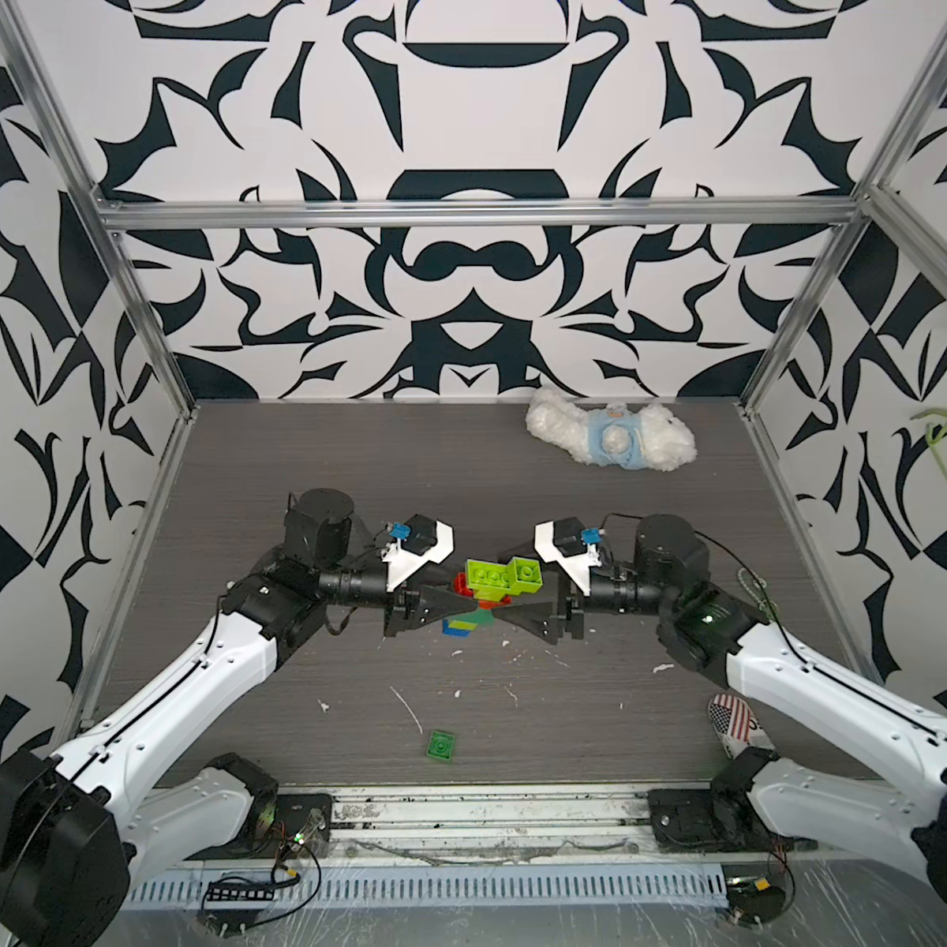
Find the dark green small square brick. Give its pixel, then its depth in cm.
(441, 744), 80.2 cm
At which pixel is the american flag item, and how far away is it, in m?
(733, 721), 0.810 m
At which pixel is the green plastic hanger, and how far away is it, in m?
(934, 432), 0.800 m
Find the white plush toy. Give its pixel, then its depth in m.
(614, 436), 1.012 m
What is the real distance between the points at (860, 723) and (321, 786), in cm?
62.0
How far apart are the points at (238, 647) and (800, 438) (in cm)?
105.7
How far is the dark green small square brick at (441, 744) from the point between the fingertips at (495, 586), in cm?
26.6
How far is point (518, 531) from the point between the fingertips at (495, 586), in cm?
10.2
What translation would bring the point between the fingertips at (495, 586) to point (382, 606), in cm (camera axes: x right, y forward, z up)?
-12.6, -4.4, -1.2
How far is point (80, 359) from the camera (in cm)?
93.1
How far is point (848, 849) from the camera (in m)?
0.550
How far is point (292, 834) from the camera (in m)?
0.737
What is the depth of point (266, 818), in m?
0.671
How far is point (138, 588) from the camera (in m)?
0.980
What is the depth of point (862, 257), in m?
0.983
